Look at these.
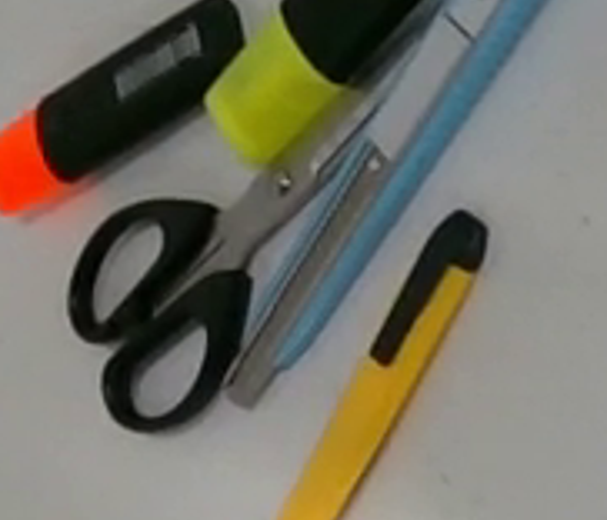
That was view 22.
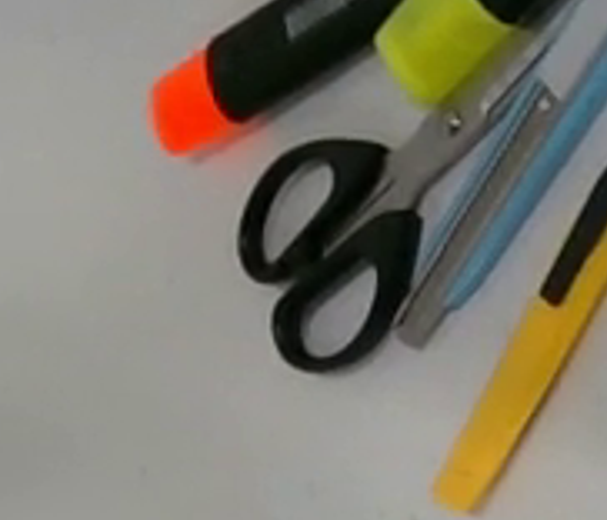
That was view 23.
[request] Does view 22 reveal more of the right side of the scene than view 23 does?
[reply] yes
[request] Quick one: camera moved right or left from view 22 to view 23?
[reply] left
